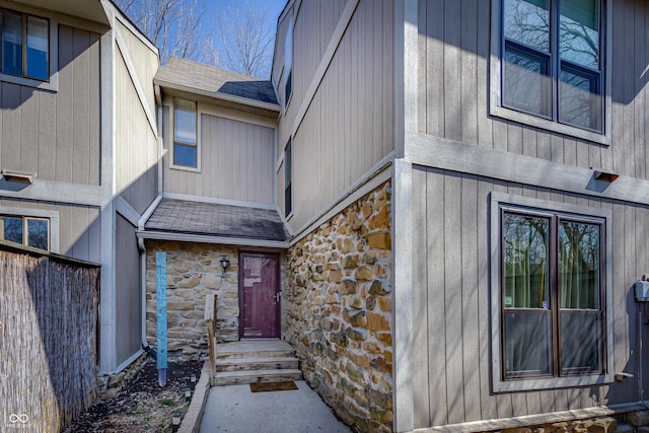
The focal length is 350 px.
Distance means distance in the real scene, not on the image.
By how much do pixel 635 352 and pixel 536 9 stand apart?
3738mm

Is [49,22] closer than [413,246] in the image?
No

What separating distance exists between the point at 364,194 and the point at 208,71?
729cm

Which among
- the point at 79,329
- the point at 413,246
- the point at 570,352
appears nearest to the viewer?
the point at 413,246

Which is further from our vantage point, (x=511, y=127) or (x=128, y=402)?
(x=128, y=402)

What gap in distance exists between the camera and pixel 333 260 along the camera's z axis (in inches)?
169

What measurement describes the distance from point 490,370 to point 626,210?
8.25 feet

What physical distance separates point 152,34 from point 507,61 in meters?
13.3

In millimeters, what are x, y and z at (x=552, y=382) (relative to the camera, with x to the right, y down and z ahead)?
(2087, 1525, 3170)

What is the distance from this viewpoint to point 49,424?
317 centimetres

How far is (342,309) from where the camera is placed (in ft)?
12.9

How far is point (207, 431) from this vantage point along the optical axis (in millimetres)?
3564

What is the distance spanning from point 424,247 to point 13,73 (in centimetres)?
531

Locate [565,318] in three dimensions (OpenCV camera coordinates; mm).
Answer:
(2332, 992, 3348)

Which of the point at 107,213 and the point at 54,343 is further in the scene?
the point at 107,213

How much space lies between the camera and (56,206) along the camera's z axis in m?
4.35

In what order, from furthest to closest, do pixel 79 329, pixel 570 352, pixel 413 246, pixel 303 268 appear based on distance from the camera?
pixel 303 268 > pixel 79 329 > pixel 570 352 > pixel 413 246

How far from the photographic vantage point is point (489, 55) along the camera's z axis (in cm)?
320

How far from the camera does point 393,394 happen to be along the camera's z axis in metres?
2.65

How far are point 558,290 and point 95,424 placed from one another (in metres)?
4.91

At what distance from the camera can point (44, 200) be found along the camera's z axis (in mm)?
4301

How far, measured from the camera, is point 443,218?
9.60 feet

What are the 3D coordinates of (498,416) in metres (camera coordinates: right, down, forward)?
(1.48, 1.70, 2.94)
